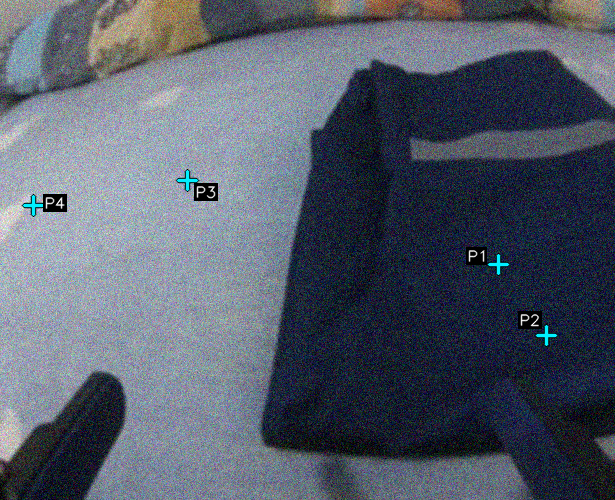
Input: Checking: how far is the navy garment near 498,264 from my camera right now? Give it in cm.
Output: 20.2cm.
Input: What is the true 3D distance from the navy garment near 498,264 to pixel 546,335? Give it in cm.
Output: 4.6cm.
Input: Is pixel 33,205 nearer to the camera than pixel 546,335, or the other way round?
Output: Pixel 546,335.
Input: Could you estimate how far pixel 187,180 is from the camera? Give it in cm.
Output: 38.3cm.
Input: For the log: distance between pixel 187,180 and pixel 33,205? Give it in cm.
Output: 20.3cm.
